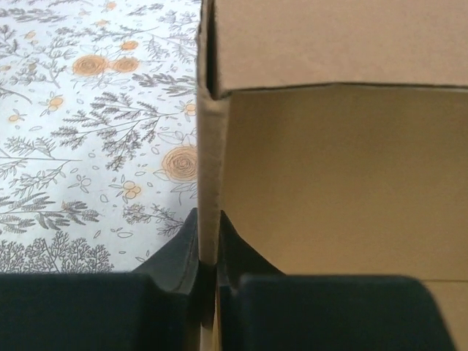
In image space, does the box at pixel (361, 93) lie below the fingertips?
No.

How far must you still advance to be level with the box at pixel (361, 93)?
Moving straight along its axis, the tool tip reaches the level of the box at pixel (361, 93) after 2.2 centimetres.

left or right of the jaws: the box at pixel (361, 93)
In the photo, the box at pixel (361, 93) is found to the right of the gripper.

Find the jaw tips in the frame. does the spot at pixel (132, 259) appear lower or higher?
The spot at pixel (132, 259) is lower in the frame.

